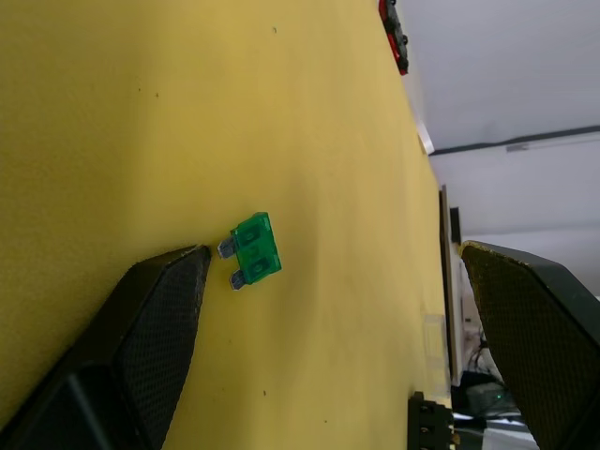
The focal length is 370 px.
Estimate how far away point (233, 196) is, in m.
0.117
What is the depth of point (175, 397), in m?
0.075
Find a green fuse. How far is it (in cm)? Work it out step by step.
Location: (256, 250)
Edges: (239, 224), (261, 279)
Size in the image = sqrt((261 - 239)^2 + (279 - 224)^2) = 59 px
Real size: about 1.7 cm
Depth = focal length * real size / size in the image = 370 * 1.7 / 59 = 10.7 cm
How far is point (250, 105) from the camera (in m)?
0.132
